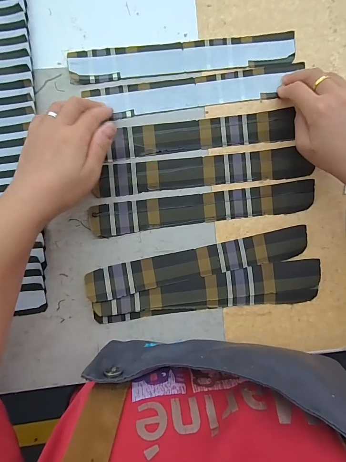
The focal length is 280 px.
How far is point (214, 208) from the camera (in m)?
0.323
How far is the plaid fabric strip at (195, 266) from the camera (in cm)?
32.1
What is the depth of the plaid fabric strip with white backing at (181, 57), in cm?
32.2
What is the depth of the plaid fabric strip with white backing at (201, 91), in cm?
32.5
